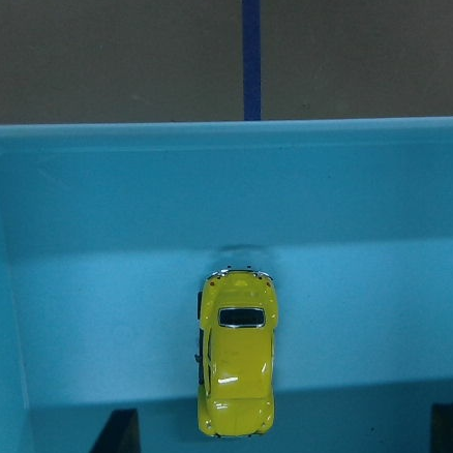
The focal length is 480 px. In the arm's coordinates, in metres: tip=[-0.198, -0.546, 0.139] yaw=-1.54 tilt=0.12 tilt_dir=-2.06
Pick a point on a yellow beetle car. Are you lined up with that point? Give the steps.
Yellow beetle car: pixel (238, 306)
Where the gripper would land: (248, 316)
Gap right in the image ≈ -0.005 m
Gap up in the image ≈ 0.005 m
Image right, in the arm's axes = (cos(yaw), sin(yaw)) = (cos(-1.54), sin(-1.54)) = (0.031, -1.000)
Image up, in the arm's axes = (-sin(yaw), cos(yaw)) = (1.000, 0.031)
Move = gap right * image right + gap up * image up = -0.005 * (0.031, -1.000) + 0.005 * (1.000, 0.031) = (0.005, 0.005) m
Goal = tip + move = (-0.198, -0.546) + (0.005, 0.005) = (-0.193, -0.541) m
Length of the move = sqrt(0.005^2 + 0.005^2) = 0.007 m
Lined up (within 0.02 m)? 0.007 < 0.02, so yes
